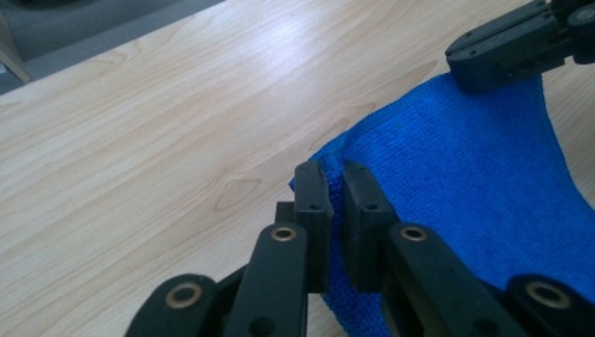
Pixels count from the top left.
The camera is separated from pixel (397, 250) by 63 mm.
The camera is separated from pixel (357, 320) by 85 mm.
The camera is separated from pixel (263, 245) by 67 mm.
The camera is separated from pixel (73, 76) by 240 mm.
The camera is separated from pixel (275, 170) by 189 mm.
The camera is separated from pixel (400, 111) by 125 mm.
